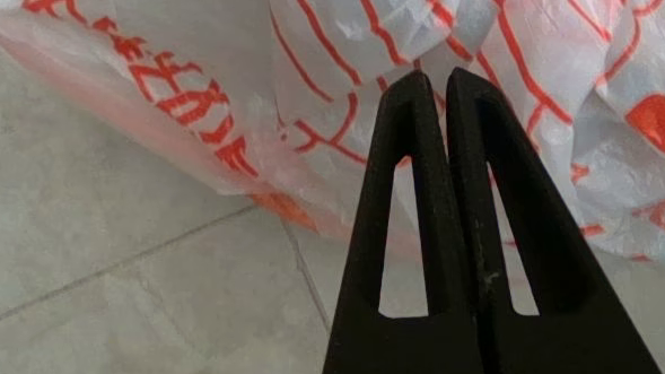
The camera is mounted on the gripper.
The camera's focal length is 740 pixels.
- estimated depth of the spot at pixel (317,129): 189 millimeters
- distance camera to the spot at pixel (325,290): 459 millimeters
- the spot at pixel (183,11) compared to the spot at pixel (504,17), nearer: The spot at pixel (504,17)
